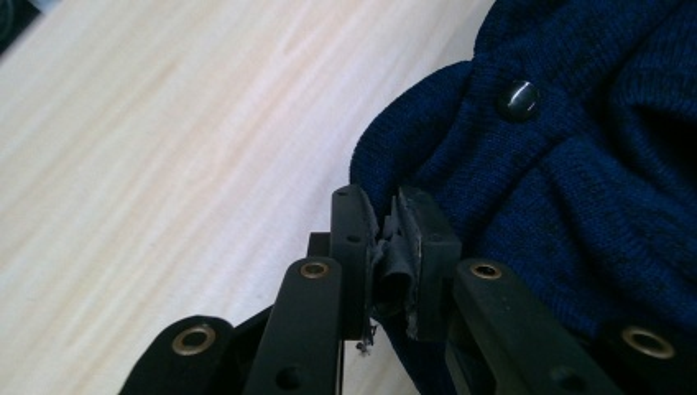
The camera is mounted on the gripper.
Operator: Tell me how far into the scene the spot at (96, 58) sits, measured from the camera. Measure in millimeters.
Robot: 221mm
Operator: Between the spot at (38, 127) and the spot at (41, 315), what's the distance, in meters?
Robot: 0.113m
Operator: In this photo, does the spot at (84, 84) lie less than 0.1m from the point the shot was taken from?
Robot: nope
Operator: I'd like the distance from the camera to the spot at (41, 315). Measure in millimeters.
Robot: 175mm
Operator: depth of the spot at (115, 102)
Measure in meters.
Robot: 0.207m
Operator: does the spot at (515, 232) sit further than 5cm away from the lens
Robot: yep
